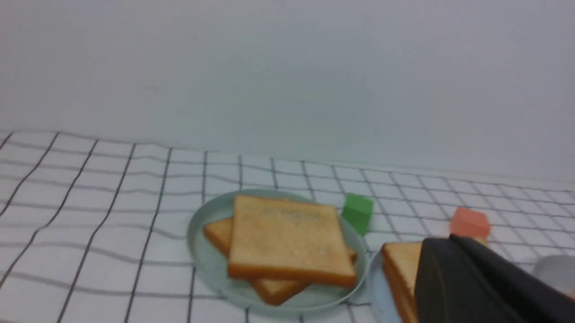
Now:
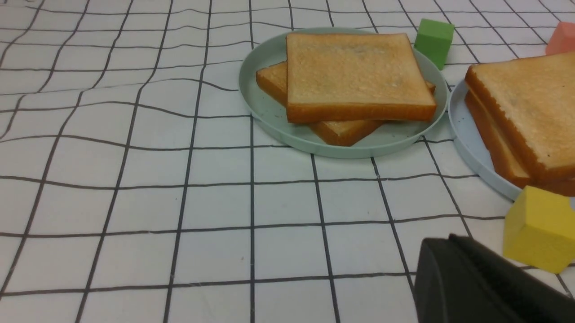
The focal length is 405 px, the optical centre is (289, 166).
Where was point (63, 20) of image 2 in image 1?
[26, 155]
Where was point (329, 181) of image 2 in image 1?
out of view
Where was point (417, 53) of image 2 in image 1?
[343, 222]
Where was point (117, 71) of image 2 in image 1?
[73, 210]
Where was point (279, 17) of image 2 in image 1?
[230, 172]
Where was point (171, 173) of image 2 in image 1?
[110, 318]
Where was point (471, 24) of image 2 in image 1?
[390, 196]
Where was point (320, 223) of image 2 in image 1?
out of view
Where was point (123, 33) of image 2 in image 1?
[83, 173]
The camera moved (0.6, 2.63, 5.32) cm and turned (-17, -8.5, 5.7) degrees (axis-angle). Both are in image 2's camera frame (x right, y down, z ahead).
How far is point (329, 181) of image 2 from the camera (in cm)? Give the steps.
Same point in image 1: out of view, so can't triangulate
Estimated depth ≈ 30.1 cm
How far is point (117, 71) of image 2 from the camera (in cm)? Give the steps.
Same point in image 1: (73, 210)
Lens distortion: small
Without the rotation = (73, 210) rotated by (17, 8.5, -5.7) degrees = (144, 107)
Disparity in y = 107 − 71 = 36 px
Pixels from centre = 107 − 166 = -59 px
Depth = (focal length × move down − pixels from centre × move ahead) / disparity = (405 × 2.63 − (-59) × 5.32) / 36 = (1065.15 − (-313.88)) / 36 = 1379.03 / 36 = 38.3 cm
